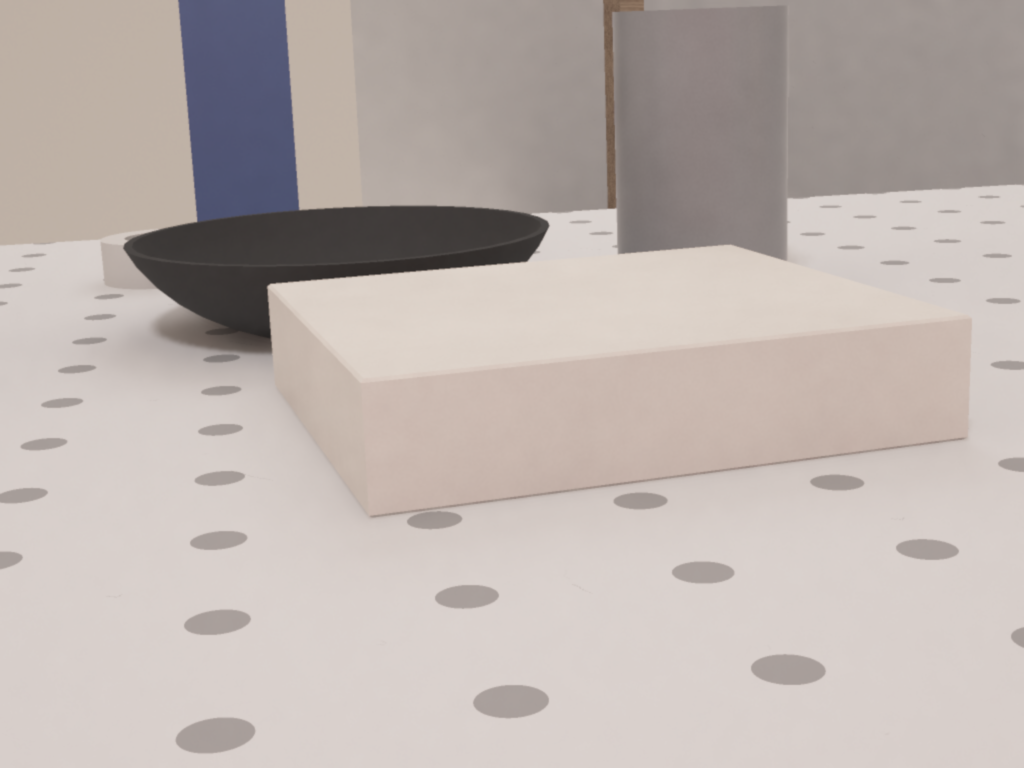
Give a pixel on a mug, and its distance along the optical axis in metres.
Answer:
(701, 128), 0.541 metres

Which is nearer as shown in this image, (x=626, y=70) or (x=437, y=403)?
(x=437, y=403)

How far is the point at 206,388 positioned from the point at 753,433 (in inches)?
7.21

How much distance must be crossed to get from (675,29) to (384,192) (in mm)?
5411

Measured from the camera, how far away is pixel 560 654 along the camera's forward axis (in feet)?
0.852

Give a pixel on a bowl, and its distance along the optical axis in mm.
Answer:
(320, 244), 613 mm

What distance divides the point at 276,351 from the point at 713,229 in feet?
0.594

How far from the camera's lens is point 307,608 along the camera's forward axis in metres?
0.284

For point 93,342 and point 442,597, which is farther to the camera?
point 93,342

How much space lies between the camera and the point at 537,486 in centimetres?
34.5

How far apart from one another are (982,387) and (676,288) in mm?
92

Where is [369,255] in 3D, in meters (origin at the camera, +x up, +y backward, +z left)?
(0.052, -0.611, 0.058)

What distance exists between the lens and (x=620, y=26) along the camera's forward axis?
55.4cm

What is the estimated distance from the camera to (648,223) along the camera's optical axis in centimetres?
55.8

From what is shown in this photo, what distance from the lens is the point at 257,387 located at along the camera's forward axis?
461 millimetres

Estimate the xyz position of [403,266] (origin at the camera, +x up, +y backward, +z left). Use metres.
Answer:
(0.037, -0.482, 0.035)

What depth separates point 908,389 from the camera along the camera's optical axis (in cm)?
36.9

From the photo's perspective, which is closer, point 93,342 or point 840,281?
point 840,281

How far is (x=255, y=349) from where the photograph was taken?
515 mm
